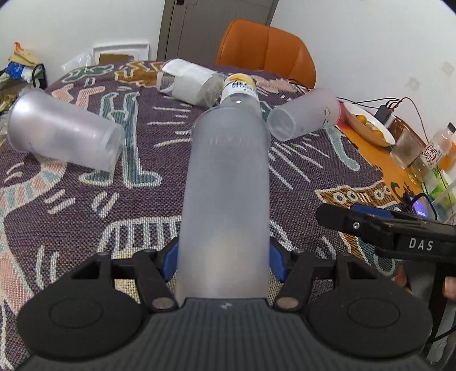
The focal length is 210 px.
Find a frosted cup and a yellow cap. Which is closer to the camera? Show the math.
Frosted cup: pixel (228, 182), depth: about 12.7 cm
Yellow cap: pixel (239, 91), depth: about 27.5 cm
Depths: 12.7 < 27.5
Closer: frosted cup
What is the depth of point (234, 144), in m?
0.146
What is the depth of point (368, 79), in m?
0.763
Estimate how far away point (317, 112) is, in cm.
32.1
